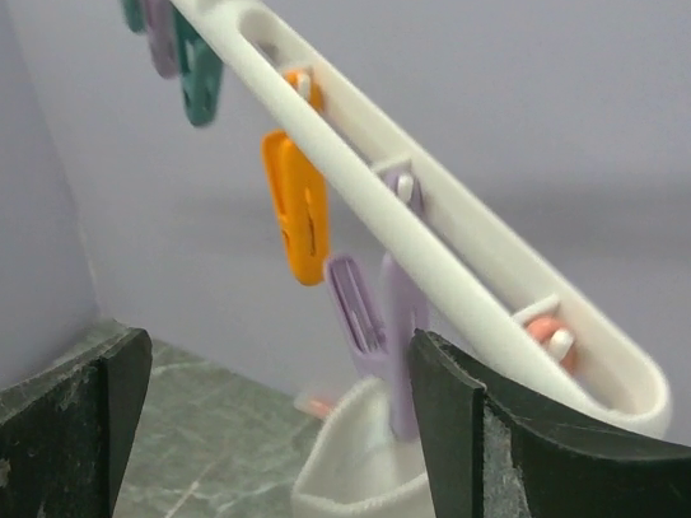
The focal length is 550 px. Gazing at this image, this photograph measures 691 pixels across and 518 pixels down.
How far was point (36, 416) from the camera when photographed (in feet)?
0.274

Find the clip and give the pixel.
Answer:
[398, 332]

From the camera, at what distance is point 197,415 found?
630mm

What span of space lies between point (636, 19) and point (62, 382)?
0.368m

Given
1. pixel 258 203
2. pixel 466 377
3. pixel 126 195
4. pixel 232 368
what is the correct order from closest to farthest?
pixel 466 377
pixel 258 203
pixel 126 195
pixel 232 368

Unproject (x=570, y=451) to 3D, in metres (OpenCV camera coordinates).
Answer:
(0.026, 0.022, 0.066)

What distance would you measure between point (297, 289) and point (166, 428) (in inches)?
8.94

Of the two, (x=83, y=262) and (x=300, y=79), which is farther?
(x=83, y=262)

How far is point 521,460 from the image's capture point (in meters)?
0.075

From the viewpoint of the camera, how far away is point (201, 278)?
2.103 ft

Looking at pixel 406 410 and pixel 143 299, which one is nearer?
pixel 406 410

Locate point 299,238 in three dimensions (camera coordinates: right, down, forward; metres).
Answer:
(-0.018, -0.007, 0.207)

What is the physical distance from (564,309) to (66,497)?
0.111 metres

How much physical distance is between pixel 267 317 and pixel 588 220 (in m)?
0.349

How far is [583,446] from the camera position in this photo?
0.236 feet

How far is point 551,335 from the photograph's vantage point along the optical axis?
0.129m

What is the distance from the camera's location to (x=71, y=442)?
95 millimetres

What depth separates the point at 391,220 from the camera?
0.461 feet
